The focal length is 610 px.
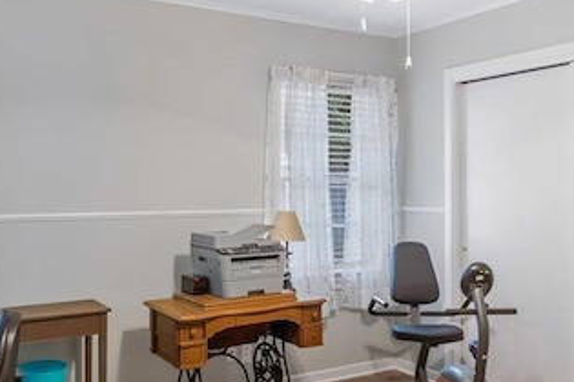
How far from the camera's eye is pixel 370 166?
4.45 m

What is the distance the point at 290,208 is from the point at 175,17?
1444 millimetres

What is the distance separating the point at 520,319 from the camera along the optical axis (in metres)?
3.91

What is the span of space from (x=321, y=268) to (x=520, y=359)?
136 centimetres

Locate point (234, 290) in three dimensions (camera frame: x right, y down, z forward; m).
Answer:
(-0.30, 0.55, 3.33)

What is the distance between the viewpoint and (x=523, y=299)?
3.89m

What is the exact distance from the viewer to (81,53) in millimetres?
3420

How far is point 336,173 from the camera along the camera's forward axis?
172 inches

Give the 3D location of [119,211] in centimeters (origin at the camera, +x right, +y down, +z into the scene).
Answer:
(-99, 12, 353)

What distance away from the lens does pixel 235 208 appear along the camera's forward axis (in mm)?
3972

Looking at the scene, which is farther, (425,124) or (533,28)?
(425,124)

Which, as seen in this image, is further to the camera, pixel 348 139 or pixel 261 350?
pixel 348 139

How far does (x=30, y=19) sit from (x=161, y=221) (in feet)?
4.47

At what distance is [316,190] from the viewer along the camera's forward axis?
13.8ft

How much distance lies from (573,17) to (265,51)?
72.4 inches

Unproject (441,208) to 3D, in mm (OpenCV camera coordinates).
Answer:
(1073, 121, 4321)

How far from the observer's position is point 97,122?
11.4 ft

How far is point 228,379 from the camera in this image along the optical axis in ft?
12.9

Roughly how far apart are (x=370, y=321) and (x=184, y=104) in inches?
83.2

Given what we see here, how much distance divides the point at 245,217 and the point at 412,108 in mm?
1564

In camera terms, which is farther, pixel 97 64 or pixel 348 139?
pixel 348 139
